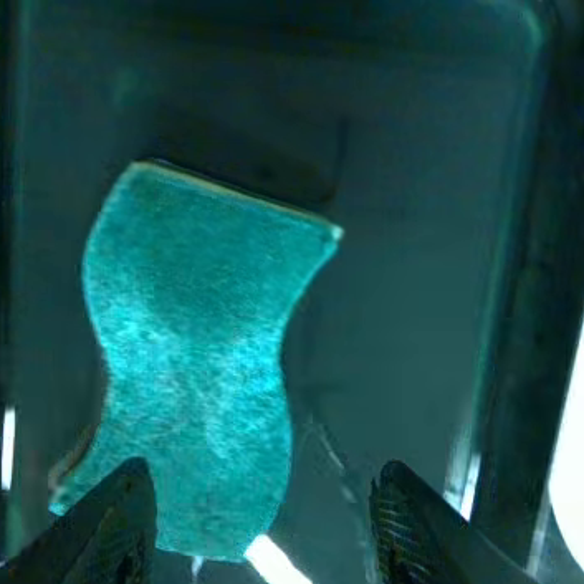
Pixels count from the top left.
Looking at the image, how far left or right of the fingertips is the sponge at 202,356? Use a full sentence. In the left-right direction, the sponge at 202,356 is displaced from the claw by 0.7 inches to the left.
What is the forward (approach-axis) distance from the jaw tips to the sponge at 202,356? Use a full sentence. For the fingertips to be even with the sponge at 202,356, the arm must advance 2.8 inches.
